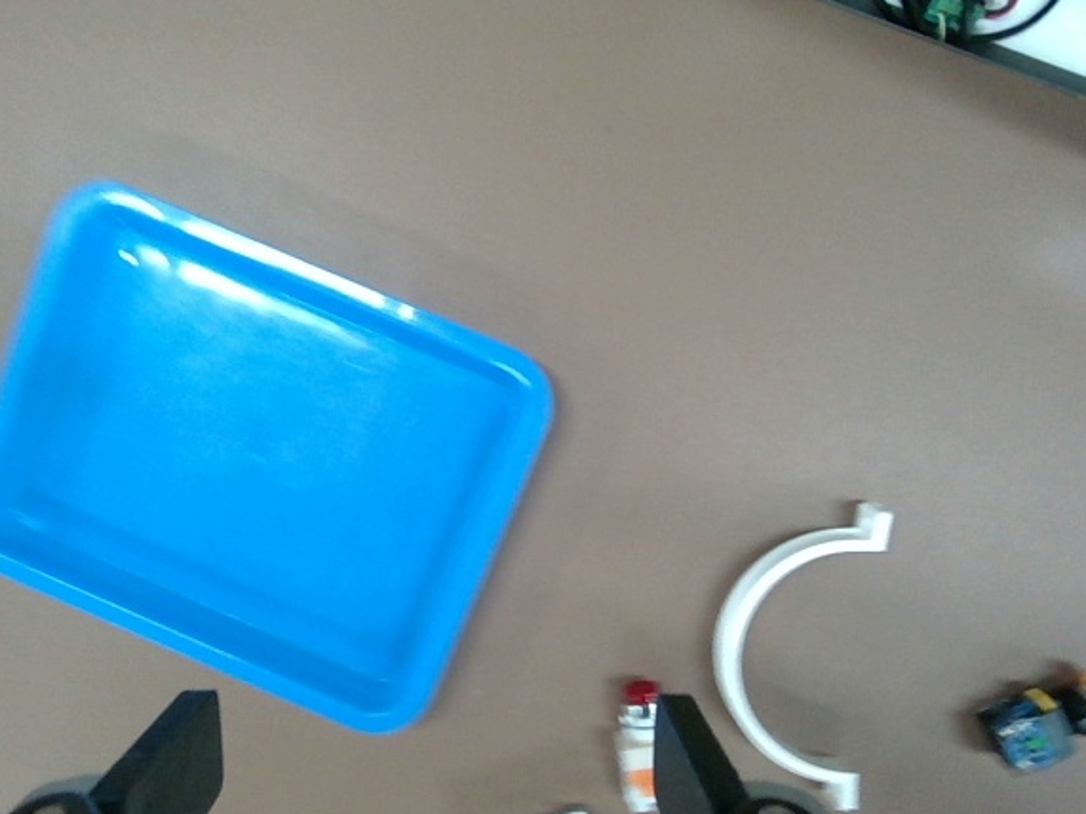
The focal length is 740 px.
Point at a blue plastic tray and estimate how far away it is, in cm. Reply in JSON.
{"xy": [61, 371], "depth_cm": 49.0}
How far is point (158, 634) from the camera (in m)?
0.476
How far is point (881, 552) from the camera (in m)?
0.479
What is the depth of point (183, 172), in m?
0.477
